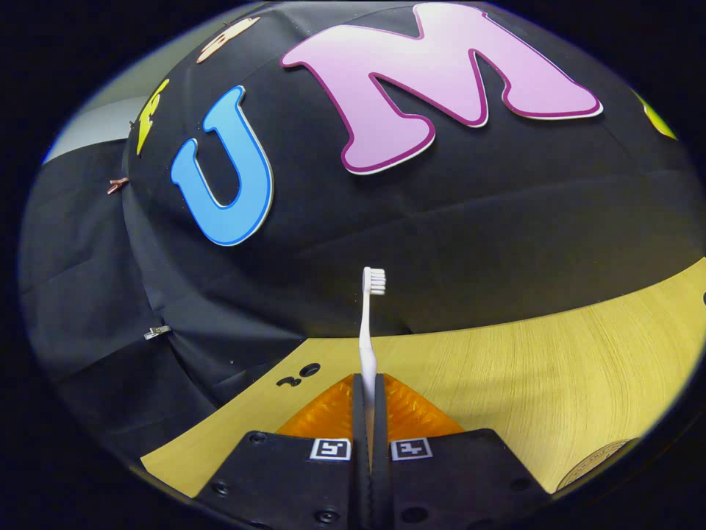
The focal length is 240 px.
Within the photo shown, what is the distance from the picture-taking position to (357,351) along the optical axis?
0.46m

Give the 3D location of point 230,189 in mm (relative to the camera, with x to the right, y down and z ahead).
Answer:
(-217, -152, 362)

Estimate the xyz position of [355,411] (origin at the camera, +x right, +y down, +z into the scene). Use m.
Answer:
(0.001, 0.076, 0.090)

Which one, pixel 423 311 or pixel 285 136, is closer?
pixel 285 136

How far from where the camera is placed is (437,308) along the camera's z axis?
0.38 m

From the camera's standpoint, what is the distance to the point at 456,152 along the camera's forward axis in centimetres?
22.2

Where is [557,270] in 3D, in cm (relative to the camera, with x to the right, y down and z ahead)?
(28.9, 0.6, 24.3)

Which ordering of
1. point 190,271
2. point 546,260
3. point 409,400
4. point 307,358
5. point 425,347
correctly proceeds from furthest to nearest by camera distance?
point 190,271
point 307,358
point 425,347
point 546,260
point 409,400

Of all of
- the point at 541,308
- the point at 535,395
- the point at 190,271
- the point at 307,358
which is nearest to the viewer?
the point at 535,395

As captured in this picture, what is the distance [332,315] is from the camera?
1.601 ft

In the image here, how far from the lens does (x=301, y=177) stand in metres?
0.31

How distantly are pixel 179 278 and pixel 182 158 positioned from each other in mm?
451

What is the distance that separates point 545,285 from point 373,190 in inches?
11.54

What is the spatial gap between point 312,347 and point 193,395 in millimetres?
619

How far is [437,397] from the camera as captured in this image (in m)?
0.26

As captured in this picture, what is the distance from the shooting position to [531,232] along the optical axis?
23.8cm

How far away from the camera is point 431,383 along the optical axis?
0.29m

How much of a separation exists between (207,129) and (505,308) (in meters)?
0.63

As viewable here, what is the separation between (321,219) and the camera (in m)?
0.34

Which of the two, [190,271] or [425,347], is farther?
[190,271]

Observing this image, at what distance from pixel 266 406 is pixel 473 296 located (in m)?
0.43

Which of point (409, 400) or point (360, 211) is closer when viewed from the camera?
point (409, 400)

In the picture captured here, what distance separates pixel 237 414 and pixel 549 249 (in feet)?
2.00
